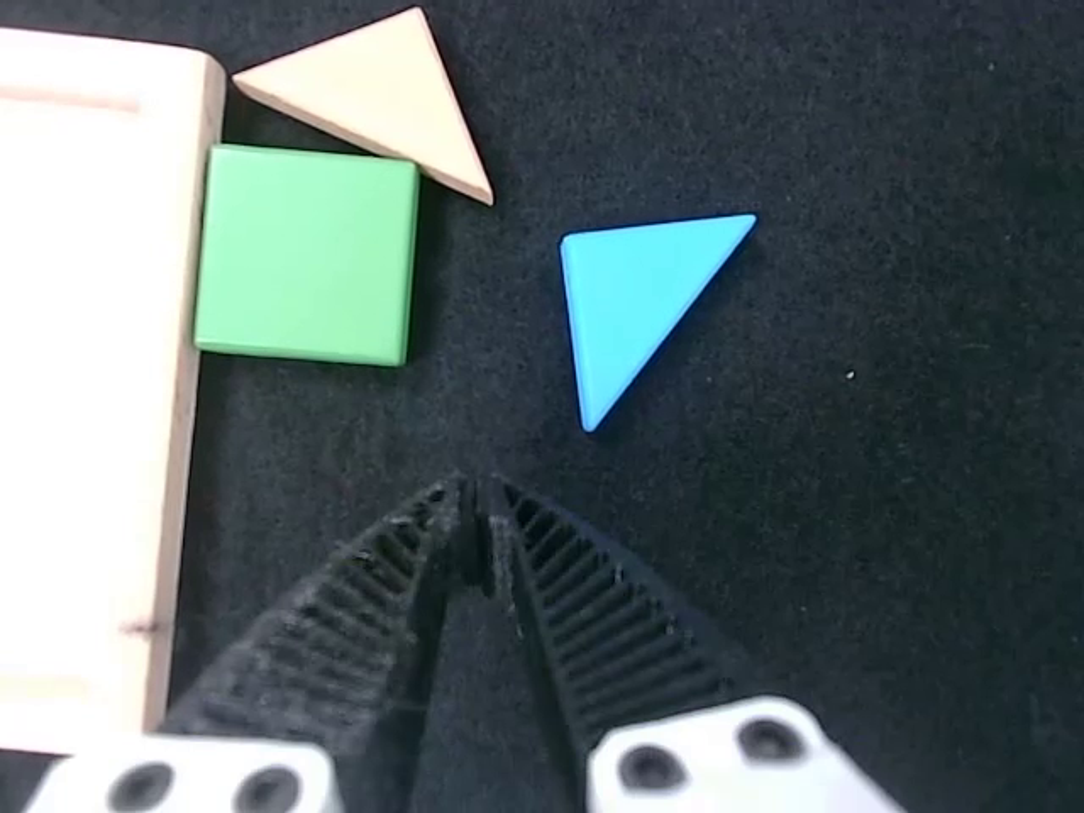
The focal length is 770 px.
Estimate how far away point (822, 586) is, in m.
0.143
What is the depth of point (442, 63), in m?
0.142
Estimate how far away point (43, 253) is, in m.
0.138
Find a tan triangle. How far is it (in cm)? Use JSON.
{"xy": [381, 94], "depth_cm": 13.7}
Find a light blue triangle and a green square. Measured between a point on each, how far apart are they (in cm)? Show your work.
Light blue triangle: at (642, 297), depth ≈ 13.5 cm
Green square: at (307, 254), depth ≈ 13.5 cm
Offset across the image ≈ 5.9 cm
Depth offset = 13.5 − 13.5 = 0.0 cm
Distance = √(offset across the image² + depth offset²) = √(5.9² + 0.0²) = 5.9 cm
